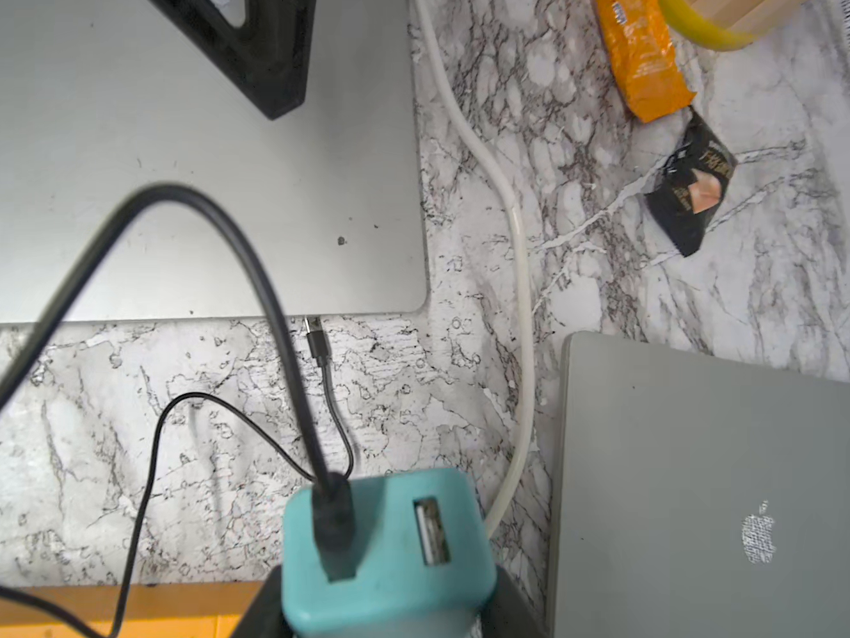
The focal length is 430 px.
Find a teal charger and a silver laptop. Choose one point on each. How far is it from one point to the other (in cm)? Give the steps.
Teal charger: pixel (400, 610), depth ≈ 7.4 cm
Silver laptop: pixel (725, 559), depth ≈ 28.1 cm
Offset in the image plane ≈ 23.4 cm
Depth offset = 28.1 - 7.4 = 20.7 cm
Total distance = sqrt(offset in the image plane^2 + depth offset^2) = sqrt(23.4^2 + 20.7^2) = 31.2 cm
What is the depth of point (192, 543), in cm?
19.8
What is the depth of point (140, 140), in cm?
19.6
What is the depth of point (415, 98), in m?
0.253
